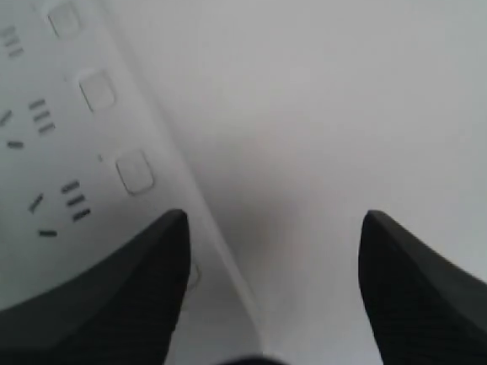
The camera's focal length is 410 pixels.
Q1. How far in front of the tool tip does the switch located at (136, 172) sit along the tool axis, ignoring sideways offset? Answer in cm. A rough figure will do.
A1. Roughly 5 centimetres ahead of the tips.

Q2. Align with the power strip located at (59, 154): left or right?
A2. Hmm, left.

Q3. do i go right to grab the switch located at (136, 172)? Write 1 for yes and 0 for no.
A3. 0

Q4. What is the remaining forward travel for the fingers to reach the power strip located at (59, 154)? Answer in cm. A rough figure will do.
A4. 6 centimetres more.

